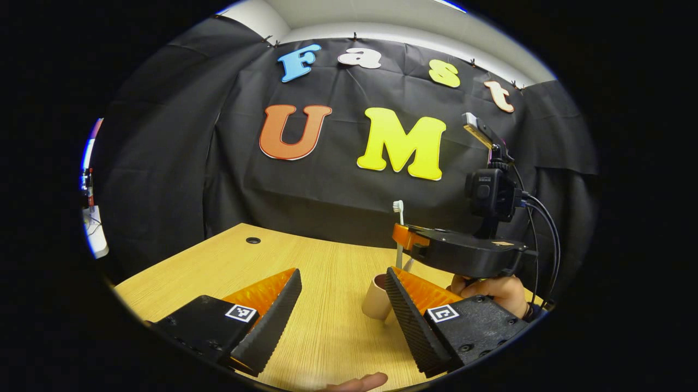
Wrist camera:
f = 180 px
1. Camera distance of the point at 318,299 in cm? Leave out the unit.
30.2
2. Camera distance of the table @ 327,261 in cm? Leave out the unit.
49.8
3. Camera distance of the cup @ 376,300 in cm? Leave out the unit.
26.6
